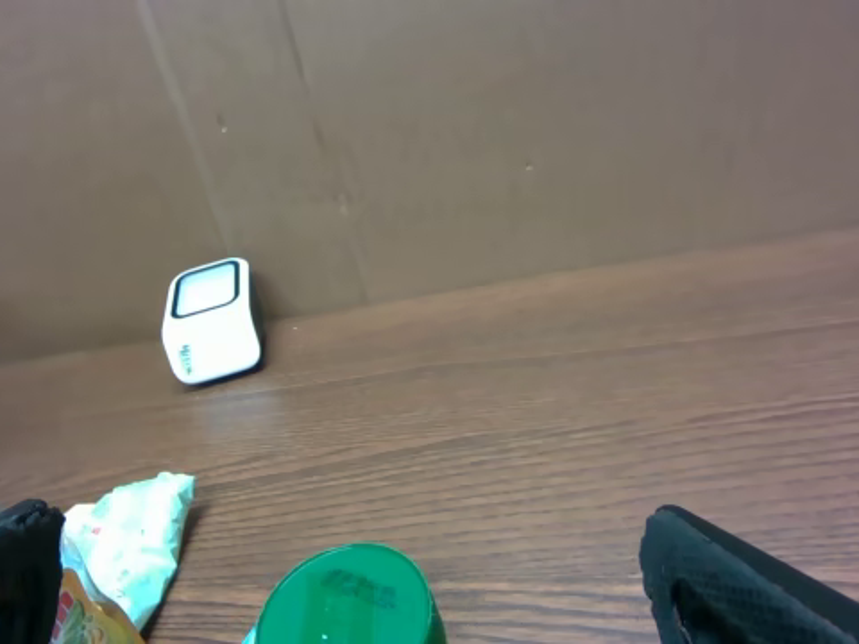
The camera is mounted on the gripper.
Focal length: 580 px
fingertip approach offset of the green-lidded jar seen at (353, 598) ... 7.7 cm
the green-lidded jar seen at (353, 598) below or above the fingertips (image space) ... below
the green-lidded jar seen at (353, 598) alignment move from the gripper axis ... left 0.5 cm; down 10.8 cm
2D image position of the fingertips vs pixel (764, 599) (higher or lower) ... higher
